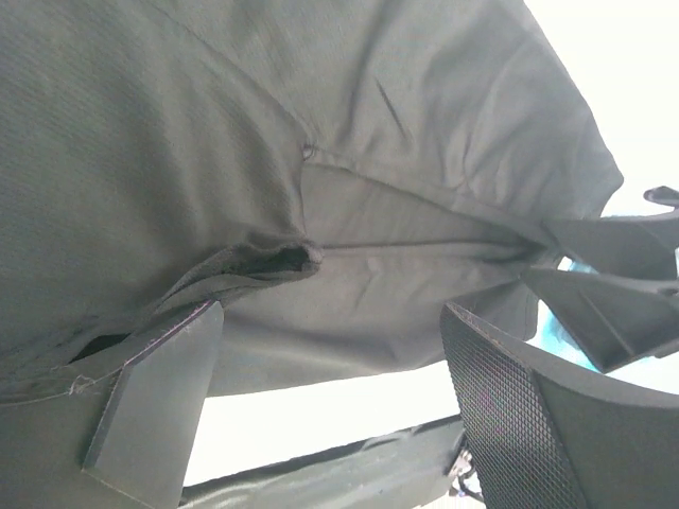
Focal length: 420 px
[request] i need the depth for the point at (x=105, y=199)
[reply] Approximately 13.5 cm
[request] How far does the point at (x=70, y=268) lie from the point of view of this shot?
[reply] Approximately 13.7 cm
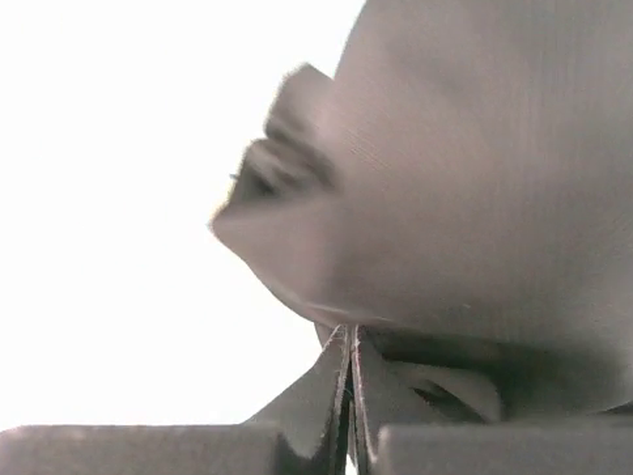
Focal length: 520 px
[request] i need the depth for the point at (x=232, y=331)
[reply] Approximately 29.5 cm
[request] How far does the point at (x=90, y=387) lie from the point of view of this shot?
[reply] Approximately 33.5 cm
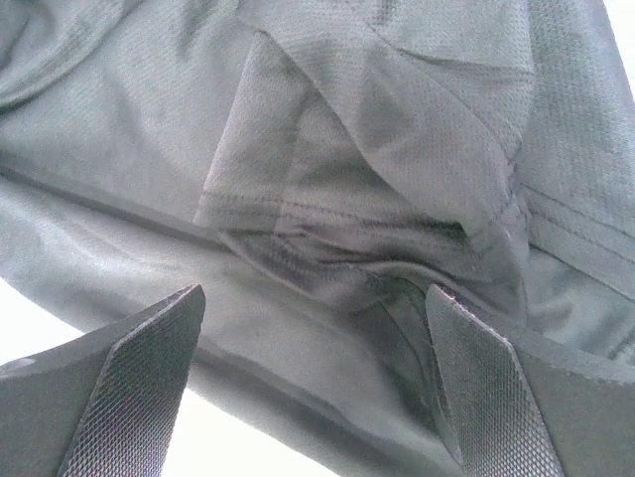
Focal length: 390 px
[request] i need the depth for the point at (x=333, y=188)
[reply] Approximately 16.1 cm
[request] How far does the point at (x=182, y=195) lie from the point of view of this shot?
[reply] Approximately 18.3 cm
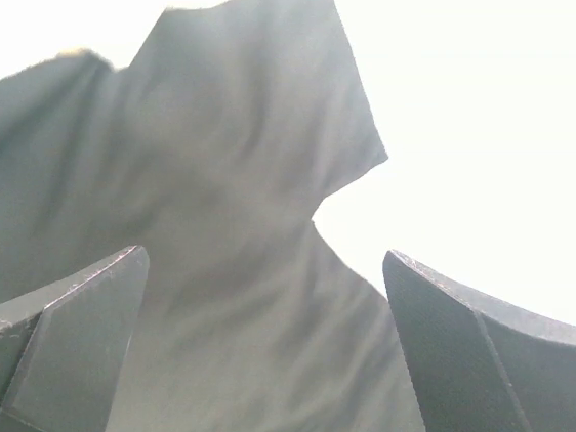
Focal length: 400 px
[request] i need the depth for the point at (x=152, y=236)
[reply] Approximately 24.1 cm
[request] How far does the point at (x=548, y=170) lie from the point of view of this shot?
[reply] Approximately 35.4 cm
